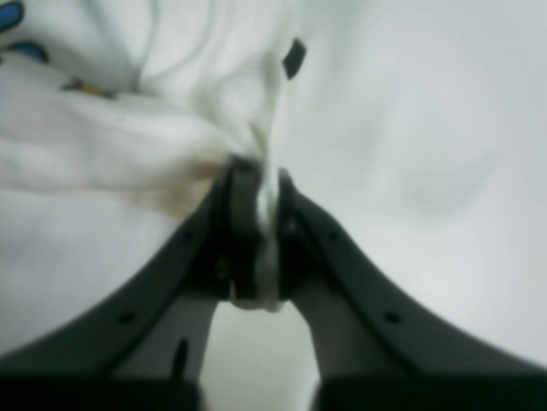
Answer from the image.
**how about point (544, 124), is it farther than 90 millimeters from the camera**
Yes

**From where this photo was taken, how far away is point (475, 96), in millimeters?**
189 millimeters

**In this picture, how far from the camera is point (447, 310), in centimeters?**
19.8 centimeters

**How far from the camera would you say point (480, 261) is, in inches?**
7.8 inches

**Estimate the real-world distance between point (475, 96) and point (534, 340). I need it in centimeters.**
16.2 centimeters

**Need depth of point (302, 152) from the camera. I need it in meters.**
0.192 meters

